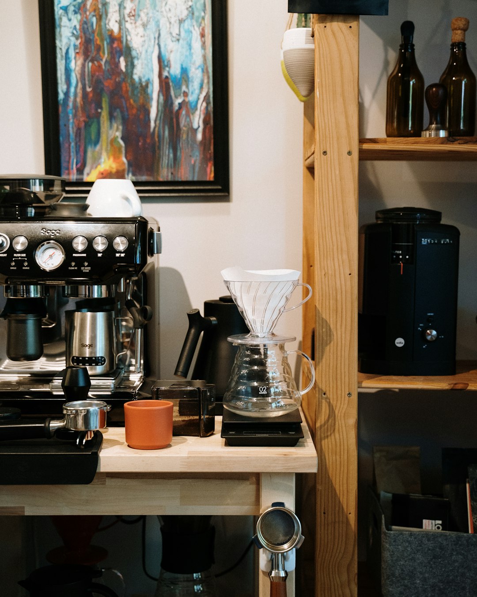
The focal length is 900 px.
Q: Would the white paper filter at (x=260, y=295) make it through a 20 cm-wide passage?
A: Yes.
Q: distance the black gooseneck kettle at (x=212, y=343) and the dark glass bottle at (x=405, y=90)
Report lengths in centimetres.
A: Around 54 cm.
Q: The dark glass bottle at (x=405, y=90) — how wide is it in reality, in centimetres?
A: Around 6 cm.
